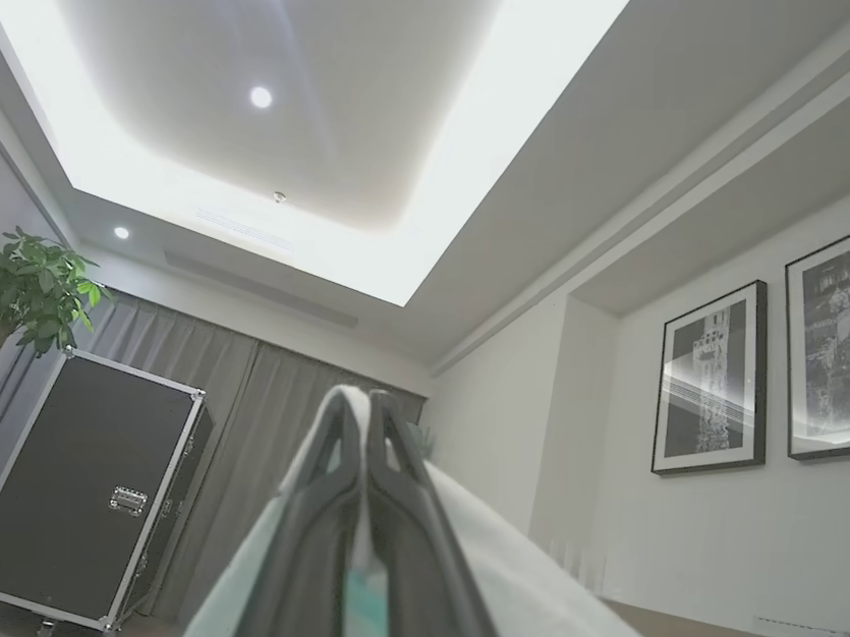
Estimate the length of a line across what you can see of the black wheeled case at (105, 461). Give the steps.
Physical size ~ 118.3 cm
Edge pixels: (36, 613), (147, 372)
Size in the image = sqrt((147 - 36)**2 + (613 - 372)**2) = 265 px
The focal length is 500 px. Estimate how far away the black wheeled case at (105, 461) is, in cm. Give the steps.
Distance from the camera = focal length * physical size / size in the image = 500 * 118.3 / 265 = 223.2 cm
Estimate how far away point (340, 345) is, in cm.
399.7
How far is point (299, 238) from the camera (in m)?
3.216
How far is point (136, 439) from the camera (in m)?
2.440
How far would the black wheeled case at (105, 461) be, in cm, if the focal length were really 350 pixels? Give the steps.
Distance from the camera = focal length * physical size / size in the image = 350 * 118.3 / 265 = 156.2 cm
